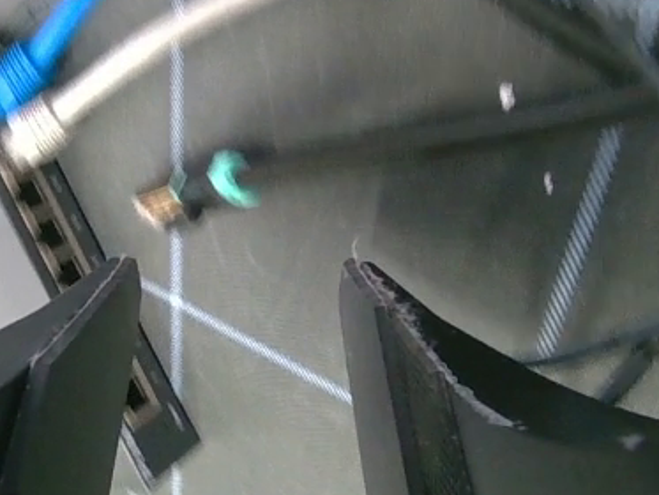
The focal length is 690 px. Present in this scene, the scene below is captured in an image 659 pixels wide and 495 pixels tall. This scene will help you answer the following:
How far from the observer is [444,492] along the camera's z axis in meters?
0.085

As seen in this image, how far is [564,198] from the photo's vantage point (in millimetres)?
132

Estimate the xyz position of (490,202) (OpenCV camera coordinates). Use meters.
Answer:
(0.031, -0.009, 0.141)

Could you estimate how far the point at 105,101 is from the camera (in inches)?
7.66

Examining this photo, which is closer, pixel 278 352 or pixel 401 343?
pixel 401 343

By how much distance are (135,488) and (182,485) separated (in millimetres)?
35

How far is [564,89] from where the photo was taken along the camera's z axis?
0.125 meters

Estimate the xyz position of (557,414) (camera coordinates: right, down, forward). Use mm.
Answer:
(22, 16, 71)

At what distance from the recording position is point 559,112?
0.408 feet

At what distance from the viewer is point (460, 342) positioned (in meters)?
0.095

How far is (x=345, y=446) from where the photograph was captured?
0.194 m

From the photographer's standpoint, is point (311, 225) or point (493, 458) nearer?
point (493, 458)

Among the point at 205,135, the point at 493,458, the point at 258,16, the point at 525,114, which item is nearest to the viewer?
the point at 493,458

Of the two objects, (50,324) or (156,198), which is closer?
(50,324)

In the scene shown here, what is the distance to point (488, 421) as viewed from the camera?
69mm

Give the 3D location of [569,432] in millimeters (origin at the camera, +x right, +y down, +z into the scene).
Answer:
(21, 16, 66)

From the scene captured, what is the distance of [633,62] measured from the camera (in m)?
0.114

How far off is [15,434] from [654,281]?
10.8 centimetres

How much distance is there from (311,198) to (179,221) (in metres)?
0.047

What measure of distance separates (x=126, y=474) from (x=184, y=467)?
4.3 centimetres

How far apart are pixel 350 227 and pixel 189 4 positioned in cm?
6.7

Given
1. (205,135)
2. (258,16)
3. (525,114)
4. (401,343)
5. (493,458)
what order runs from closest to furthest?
(493,458) < (401,343) < (525,114) < (258,16) < (205,135)
